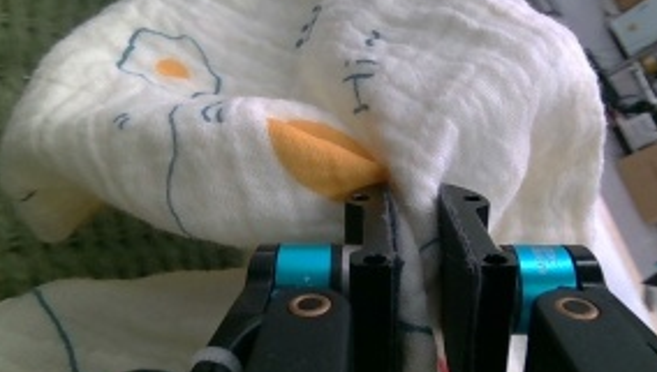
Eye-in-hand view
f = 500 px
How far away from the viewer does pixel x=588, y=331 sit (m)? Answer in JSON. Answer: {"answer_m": 0.062}
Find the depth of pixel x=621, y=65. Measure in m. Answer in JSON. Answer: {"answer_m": 3.698}
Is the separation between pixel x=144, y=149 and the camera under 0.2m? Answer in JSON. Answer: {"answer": true}
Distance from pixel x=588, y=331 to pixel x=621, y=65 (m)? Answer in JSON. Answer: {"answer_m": 4.353}
